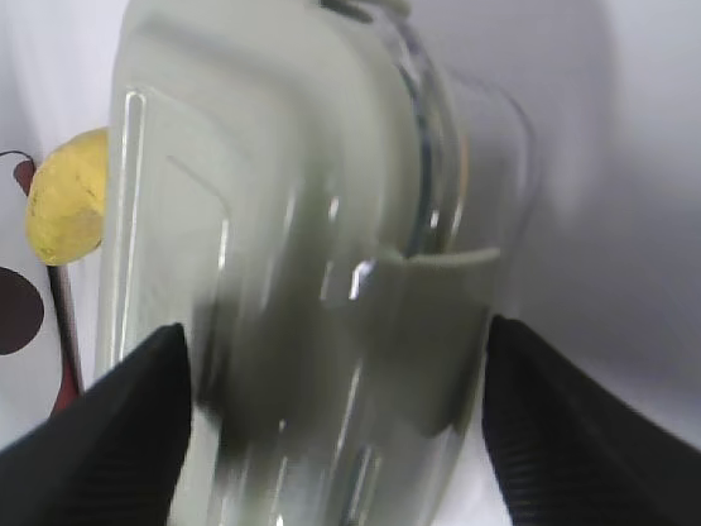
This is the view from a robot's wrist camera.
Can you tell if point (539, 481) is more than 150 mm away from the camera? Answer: no
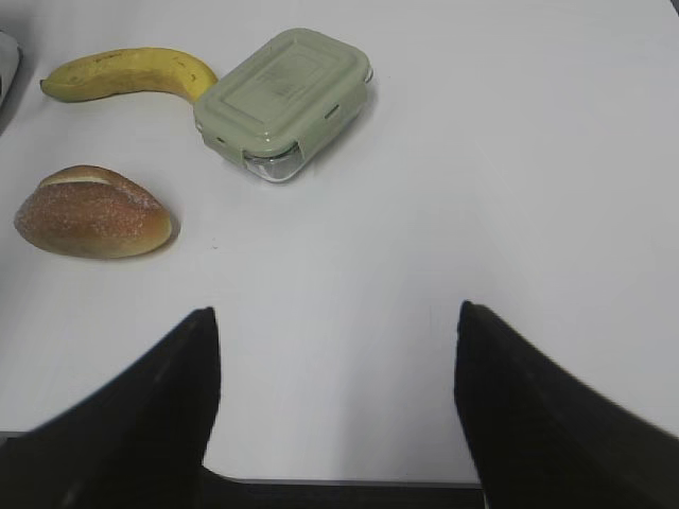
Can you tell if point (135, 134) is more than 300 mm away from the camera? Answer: yes
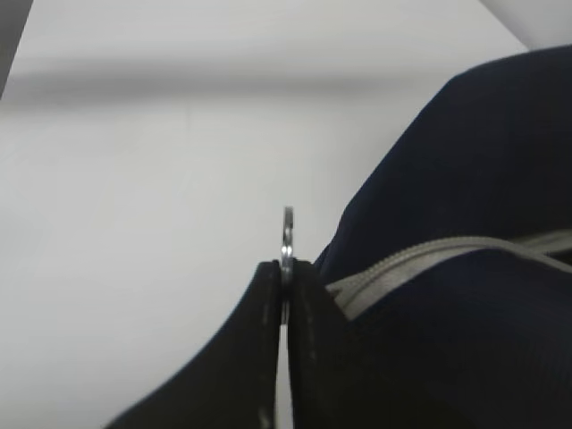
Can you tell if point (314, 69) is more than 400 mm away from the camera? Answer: yes
